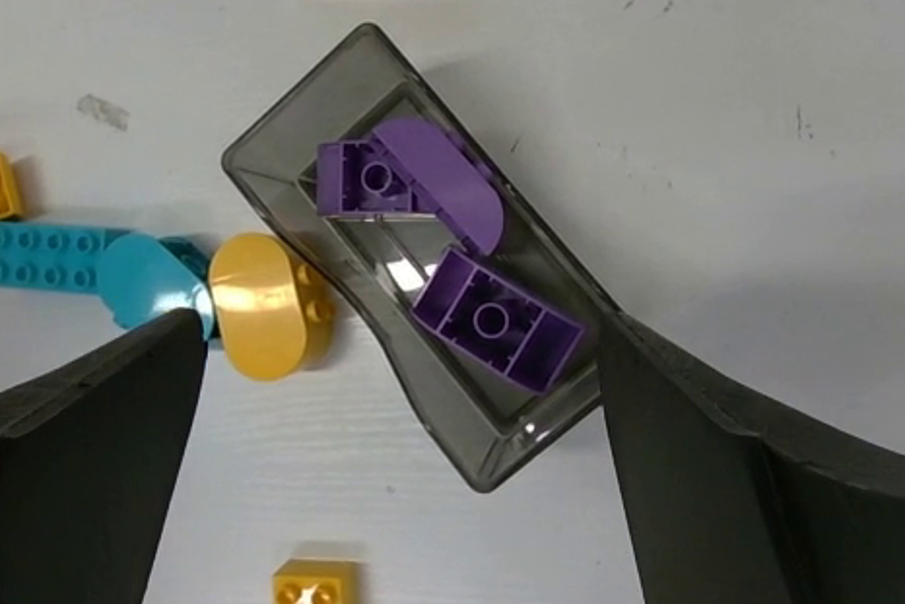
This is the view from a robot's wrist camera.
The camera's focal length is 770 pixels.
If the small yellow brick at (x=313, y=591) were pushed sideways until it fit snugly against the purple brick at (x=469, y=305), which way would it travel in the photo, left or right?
right
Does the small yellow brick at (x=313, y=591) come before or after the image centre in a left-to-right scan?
before
